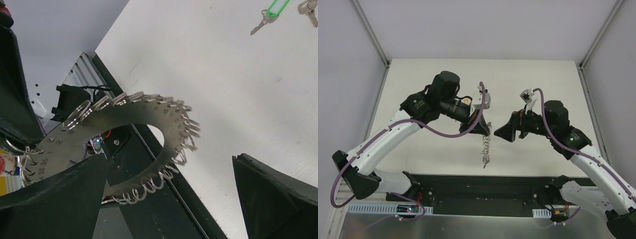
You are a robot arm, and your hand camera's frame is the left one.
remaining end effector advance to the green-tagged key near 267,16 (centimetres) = 33
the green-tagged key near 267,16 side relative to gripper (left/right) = right
